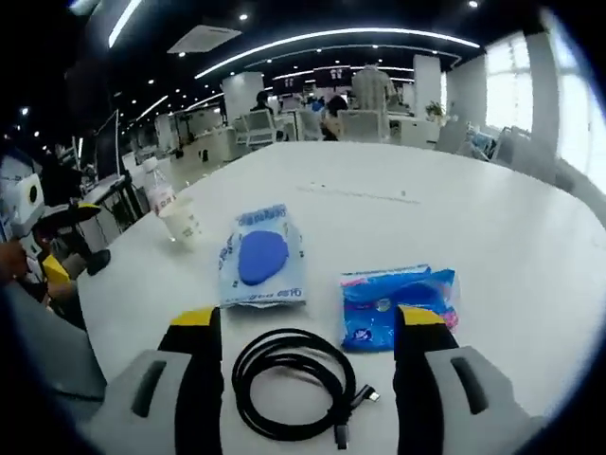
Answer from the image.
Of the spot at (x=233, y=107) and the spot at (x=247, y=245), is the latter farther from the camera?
no
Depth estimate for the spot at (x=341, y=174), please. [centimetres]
55 centimeters
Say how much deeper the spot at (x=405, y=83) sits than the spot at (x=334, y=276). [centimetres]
364 centimeters
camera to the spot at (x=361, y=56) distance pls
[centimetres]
387 centimeters
